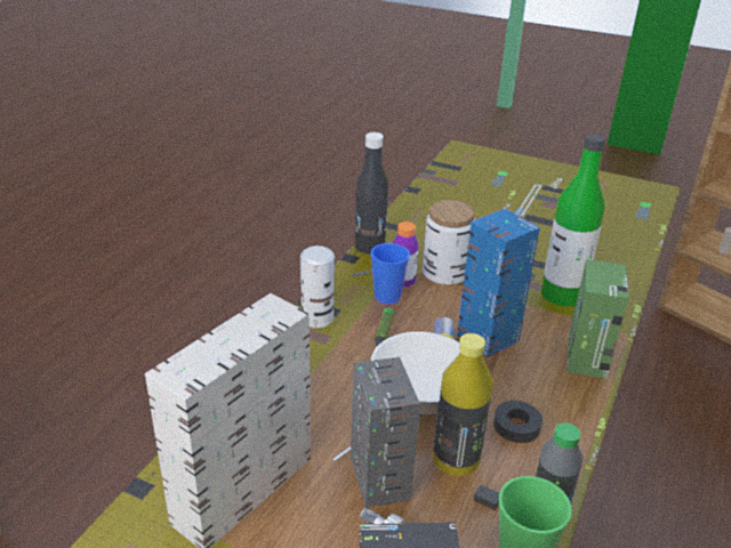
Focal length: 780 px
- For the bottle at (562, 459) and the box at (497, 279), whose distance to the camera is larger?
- The box.
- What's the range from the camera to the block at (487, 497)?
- 1.01 m.
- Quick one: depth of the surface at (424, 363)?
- 1.22 m.
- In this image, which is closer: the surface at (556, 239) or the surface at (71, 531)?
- The surface at (556, 239).
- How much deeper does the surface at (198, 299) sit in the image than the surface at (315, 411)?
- 1.45 m.
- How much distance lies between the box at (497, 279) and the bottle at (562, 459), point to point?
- 0.31 m.
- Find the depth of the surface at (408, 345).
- 1.21 m.
